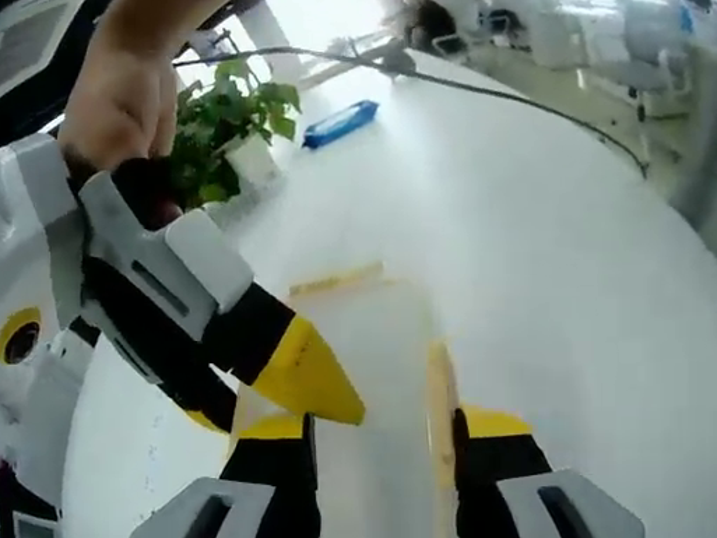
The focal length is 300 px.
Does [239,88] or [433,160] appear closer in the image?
[433,160]

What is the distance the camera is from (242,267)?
8.6 cm

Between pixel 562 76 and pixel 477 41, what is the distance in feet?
4.786

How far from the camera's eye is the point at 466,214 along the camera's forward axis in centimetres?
26.7

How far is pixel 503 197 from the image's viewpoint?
0.850 ft

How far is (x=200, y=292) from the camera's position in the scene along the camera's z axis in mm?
78

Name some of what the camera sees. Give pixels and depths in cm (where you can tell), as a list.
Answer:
- yellow strip [440,384]
- yellow latch [334,278]
- clear plastic container [371,344]
- dark cable [510,97]
- white table [551,288]: 18.0 cm
- potted plant [224,113]: 42.6 cm

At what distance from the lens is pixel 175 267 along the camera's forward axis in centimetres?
7.3

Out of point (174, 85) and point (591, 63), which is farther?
point (591, 63)

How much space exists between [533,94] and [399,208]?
2636 mm

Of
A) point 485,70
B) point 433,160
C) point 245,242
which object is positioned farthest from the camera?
point 485,70

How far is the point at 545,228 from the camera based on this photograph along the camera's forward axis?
21.4 cm

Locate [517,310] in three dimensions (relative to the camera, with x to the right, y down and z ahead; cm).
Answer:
(11.0, 2.9, 18.3)

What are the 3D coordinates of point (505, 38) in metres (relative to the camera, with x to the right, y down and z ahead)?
(1.806, -2.987, 2.569)

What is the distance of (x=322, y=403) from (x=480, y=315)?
0.460 ft

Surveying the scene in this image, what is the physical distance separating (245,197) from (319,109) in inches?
19.31

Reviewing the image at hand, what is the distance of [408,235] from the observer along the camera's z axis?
0.284 metres

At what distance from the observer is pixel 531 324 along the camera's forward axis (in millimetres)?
172
